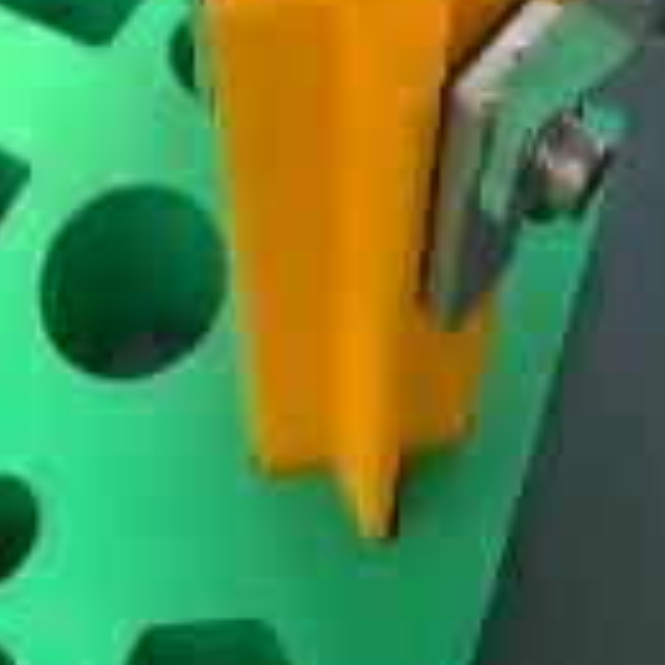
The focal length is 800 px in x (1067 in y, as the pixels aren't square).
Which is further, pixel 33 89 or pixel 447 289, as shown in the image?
pixel 33 89

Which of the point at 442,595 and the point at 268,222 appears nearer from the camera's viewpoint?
the point at 268,222

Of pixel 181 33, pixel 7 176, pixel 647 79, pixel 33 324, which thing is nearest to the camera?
pixel 33 324

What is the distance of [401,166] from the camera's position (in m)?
0.120

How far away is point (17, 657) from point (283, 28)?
120 millimetres

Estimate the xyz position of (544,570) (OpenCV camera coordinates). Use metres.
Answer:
(0.063, 0.053, 0.241)

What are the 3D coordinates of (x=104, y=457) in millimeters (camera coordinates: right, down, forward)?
(-56, 23, 194)

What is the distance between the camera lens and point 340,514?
0.185 meters

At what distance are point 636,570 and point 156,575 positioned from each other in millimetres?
146

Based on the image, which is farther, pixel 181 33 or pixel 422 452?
pixel 181 33

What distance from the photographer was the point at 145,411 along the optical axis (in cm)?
20.1

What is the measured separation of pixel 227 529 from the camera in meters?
0.183

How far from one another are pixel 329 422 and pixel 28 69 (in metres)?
0.150

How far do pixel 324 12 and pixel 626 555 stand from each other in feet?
0.575

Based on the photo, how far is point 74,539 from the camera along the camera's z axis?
18.5 cm

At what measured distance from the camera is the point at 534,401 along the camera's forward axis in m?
0.200

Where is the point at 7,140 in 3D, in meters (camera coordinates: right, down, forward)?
(-0.101, -0.045, 0.243)

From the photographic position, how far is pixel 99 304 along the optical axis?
255 millimetres

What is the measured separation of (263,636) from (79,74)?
15.4cm

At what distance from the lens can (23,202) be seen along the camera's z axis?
9.16 inches

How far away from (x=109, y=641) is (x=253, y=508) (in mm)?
38

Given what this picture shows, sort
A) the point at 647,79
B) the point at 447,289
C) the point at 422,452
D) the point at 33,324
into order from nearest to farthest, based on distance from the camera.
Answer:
the point at 447,289 → the point at 422,452 → the point at 33,324 → the point at 647,79

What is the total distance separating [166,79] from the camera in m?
0.257
